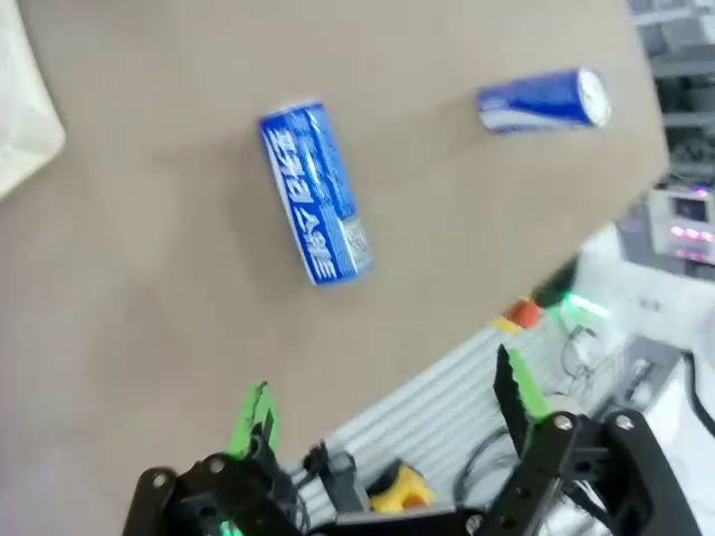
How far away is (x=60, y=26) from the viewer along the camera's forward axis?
213 millimetres

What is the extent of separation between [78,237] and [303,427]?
0.260 metres

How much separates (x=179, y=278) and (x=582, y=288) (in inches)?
24.59

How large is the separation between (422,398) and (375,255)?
319 mm

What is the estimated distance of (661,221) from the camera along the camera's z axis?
210.6 cm

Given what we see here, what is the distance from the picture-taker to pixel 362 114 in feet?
1.089

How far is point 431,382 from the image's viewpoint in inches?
23.32

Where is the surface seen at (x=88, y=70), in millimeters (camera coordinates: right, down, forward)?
(-208, -157, 235)

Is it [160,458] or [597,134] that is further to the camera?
[597,134]

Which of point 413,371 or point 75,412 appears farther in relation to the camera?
point 413,371

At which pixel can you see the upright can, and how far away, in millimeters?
(544, 101), 297 millimeters

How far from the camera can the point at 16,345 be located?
24.6 centimetres

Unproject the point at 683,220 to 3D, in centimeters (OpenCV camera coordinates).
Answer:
(205.3, -34.1, 195.9)

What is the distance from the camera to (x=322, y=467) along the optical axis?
0.528 m

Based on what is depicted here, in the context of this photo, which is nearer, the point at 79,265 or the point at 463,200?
the point at 79,265

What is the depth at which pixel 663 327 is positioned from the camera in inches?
19.57

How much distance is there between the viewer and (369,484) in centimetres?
58.5

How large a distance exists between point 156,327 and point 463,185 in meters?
0.308
